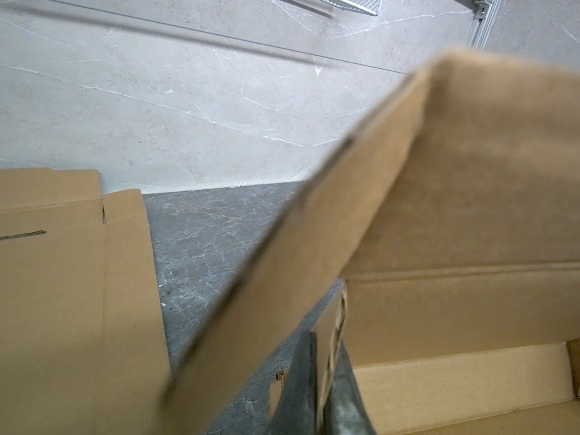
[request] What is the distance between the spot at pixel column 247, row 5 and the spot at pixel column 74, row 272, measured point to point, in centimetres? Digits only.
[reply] 38.9
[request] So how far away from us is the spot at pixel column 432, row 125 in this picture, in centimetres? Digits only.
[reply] 3.9
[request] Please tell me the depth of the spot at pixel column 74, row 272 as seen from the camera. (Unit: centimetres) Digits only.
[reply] 29.1
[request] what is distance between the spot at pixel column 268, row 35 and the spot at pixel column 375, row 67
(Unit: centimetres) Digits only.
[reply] 24.6
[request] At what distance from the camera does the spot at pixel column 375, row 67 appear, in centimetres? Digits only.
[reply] 52.8
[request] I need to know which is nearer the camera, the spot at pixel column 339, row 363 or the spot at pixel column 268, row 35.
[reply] spot at pixel column 339, row 363
